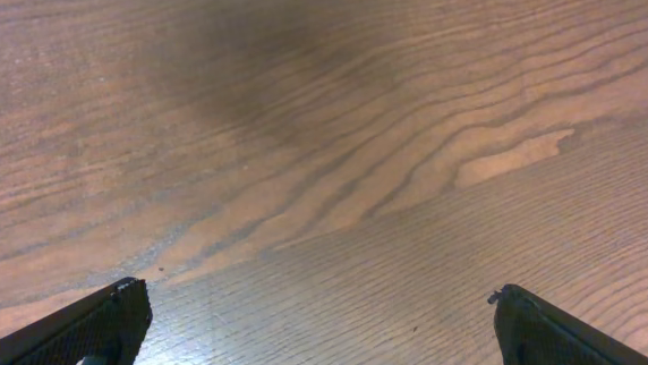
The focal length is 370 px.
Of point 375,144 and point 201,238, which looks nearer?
point 201,238

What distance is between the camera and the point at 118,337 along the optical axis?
0.083 metres

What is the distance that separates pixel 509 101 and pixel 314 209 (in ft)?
0.603

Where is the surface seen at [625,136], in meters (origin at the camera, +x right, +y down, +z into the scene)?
(0.264, -0.040, 0.323)

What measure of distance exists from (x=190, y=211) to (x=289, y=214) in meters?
0.066

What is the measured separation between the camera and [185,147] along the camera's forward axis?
0.245m

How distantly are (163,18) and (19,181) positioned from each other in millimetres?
140

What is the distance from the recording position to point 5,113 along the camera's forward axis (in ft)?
0.736

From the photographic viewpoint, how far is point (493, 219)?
290 mm

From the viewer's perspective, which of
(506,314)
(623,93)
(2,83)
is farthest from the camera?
(623,93)

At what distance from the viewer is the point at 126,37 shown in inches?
9.53

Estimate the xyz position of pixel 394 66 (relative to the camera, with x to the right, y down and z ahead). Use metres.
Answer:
(0.054, -0.089, 0.281)

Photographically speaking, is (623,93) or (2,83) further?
(623,93)

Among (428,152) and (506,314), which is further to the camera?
(428,152)

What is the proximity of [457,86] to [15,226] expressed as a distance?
321 millimetres

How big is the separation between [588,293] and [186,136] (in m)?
0.337

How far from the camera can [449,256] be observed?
0.279 metres

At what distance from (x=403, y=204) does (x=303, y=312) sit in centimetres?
10.6

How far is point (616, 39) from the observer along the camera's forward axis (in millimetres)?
328

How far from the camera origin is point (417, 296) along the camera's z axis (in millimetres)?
272

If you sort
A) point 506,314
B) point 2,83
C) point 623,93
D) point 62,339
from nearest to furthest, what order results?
point 62,339 < point 506,314 < point 2,83 < point 623,93

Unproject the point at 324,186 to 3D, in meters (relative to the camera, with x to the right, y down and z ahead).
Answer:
(0.000, 0.003, 0.263)

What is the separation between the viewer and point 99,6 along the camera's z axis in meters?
0.240
